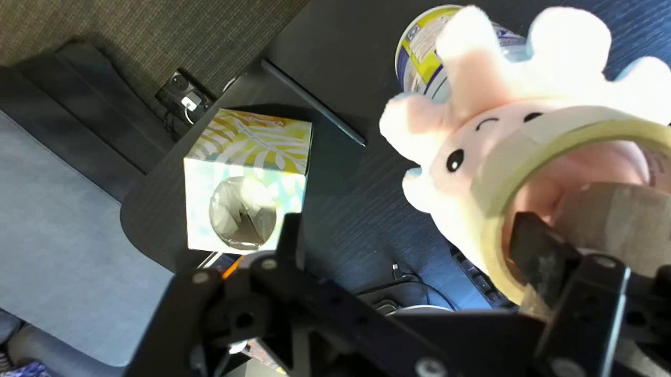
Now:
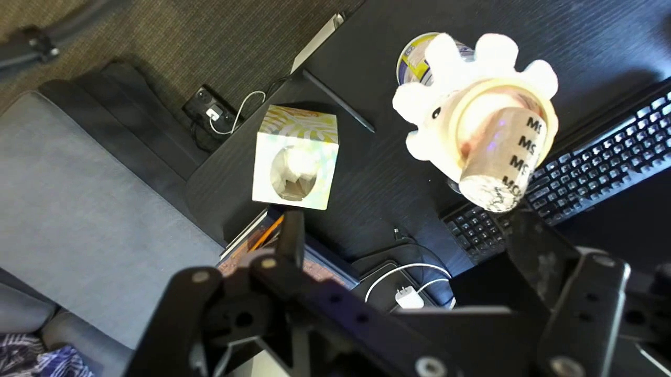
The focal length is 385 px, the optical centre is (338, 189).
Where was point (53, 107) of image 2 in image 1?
out of view
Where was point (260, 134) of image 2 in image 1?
[188, 161]
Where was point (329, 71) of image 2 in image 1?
[298, 63]
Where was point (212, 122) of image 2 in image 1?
[188, 112]
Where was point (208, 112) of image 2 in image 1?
[184, 101]
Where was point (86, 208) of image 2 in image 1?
[36, 217]
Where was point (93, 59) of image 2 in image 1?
[50, 39]
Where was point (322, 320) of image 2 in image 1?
on the gripper
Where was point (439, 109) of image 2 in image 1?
[460, 153]
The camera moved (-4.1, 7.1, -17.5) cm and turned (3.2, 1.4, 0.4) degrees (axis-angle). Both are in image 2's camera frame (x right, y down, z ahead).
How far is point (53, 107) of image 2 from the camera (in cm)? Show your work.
Same point in image 1: out of view, so can't triangulate
Depth ~ 92.9 cm
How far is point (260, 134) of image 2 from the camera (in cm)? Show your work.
Same point in image 1: (188, 161)
Lens distortion: small
Corrected for the turn = (188, 161) rotated by (-3.2, -1.4, -0.4) degrees = (177, 183)
Shift in x = 177 - 260 = -83 px
Pixels from centre = 177 - 338 = -161 px
Depth = (focal length * move right - pixels from centre * move ahead) / shift = (385 * (-4.1) - (-161) * (-17.5)) / (-83) = (-1578.5 - 2817.5) / (-83) = -4396 / (-83) = 53.0 cm
